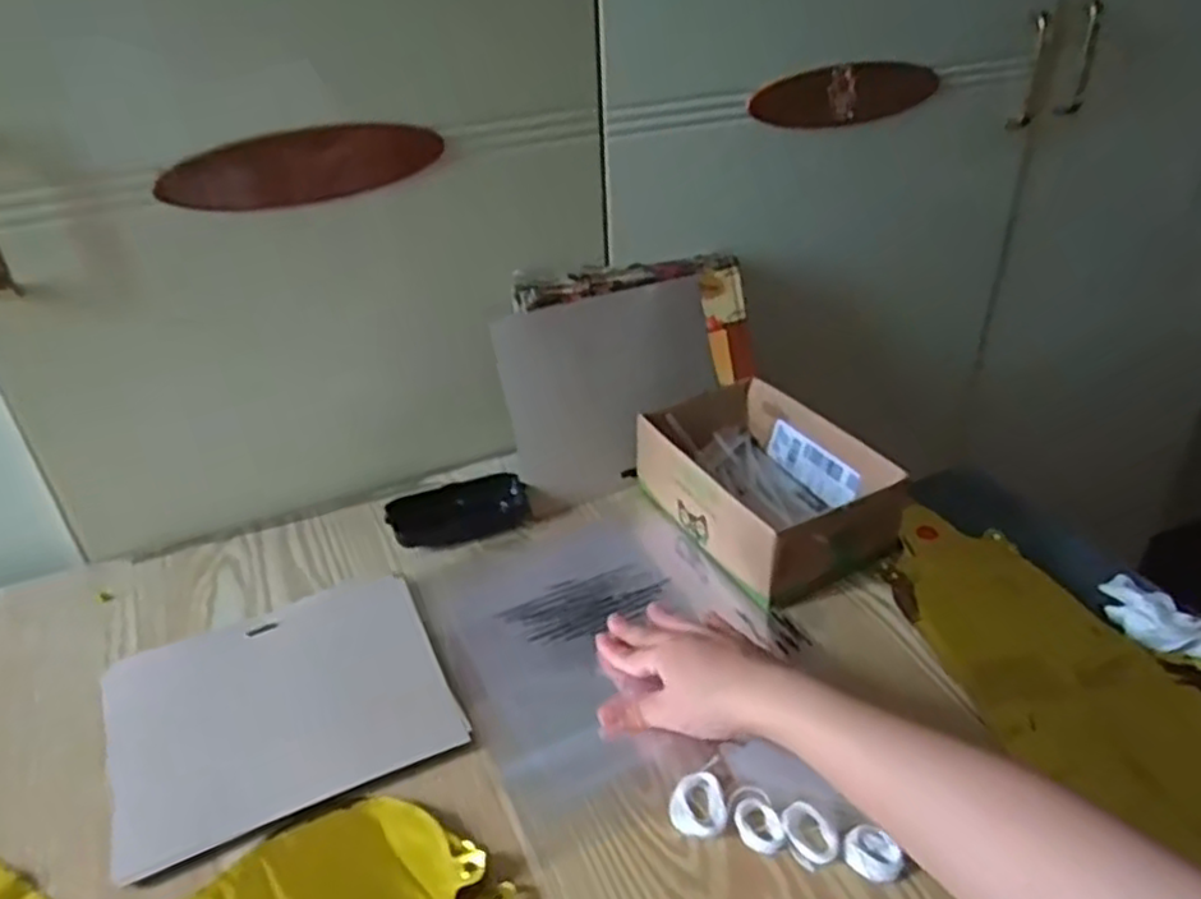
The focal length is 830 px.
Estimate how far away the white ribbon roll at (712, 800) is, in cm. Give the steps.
Edge pixels: (699, 771), (699, 838)
Real size ≈ 3.7 cm
Apparent size = 838 − 771 = 67 px
Distance from the camera = focal length × real size ÷ apparent size = 830 × 3.7 ÷ 67 = 45.8 cm
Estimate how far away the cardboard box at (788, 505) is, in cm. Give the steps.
Edge pixels: (686, 400), (863, 567)
Real size ≈ 19.0 cm
Apparent size = √((863 − 686)² + (567 − 400)²) = 243 px
Distance from the camera = focal length × real size ÷ apparent size = 830 × 19.0 ÷ 243 = 64.9 cm
